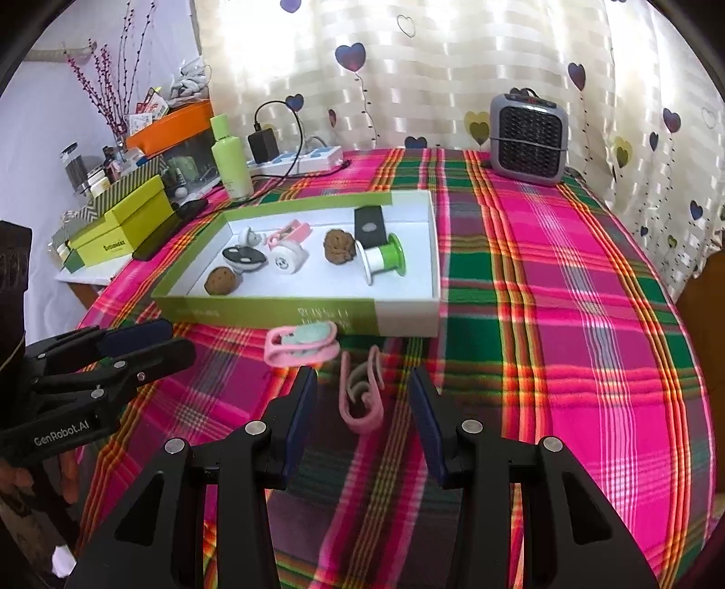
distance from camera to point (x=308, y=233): 28.2 centimeters
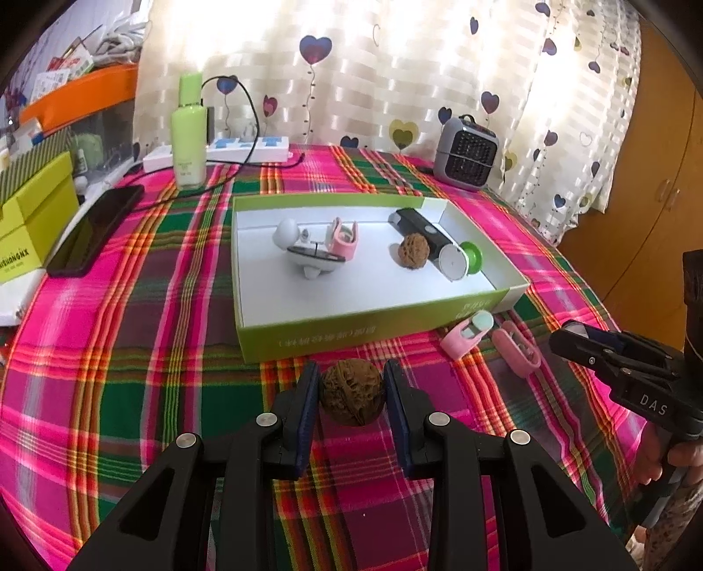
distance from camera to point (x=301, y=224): 25.7 centimeters
